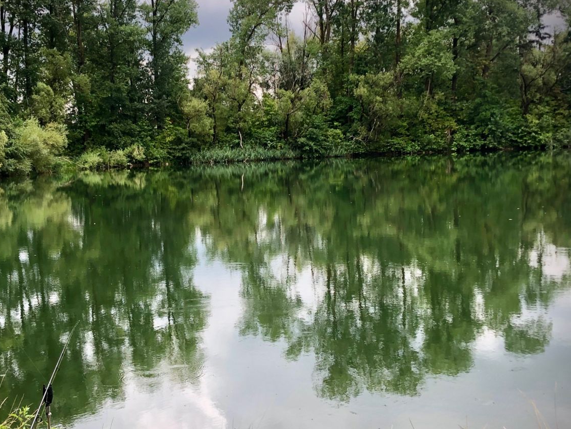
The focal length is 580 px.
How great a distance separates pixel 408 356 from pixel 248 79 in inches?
1539

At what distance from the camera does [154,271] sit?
10.3 m

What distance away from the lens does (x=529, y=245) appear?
11038mm

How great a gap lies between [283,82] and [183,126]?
8503 mm

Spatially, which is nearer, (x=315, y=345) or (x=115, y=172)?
(x=315, y=345)

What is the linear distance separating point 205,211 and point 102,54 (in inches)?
1172

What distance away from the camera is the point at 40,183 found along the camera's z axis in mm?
28453

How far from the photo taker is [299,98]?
138 feet

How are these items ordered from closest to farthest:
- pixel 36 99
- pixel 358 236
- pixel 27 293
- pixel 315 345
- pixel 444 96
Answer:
pixel 315 345
pixel 27 293
pixel 358 236
pixel 36 99
pixel 444 96

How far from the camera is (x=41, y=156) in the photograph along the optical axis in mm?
33167

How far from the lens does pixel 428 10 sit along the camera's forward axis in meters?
42.3

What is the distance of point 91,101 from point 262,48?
512 inches

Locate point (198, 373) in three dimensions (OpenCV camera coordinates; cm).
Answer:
(-89, 164, 585)

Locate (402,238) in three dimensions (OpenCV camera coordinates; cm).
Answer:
(243, 51, 1235)

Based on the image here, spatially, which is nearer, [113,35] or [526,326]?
[526,326]

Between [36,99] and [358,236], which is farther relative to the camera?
[36,99]

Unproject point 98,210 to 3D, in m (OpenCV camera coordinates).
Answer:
(-5.91, -0.14, 18.02)

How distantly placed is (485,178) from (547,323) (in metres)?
17.2

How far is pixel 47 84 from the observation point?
127 ft

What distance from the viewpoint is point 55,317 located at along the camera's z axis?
7.68 meters

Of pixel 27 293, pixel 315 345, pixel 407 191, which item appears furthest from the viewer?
pixel 407 191

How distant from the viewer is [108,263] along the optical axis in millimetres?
10846

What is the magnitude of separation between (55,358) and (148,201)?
1409 centimetres
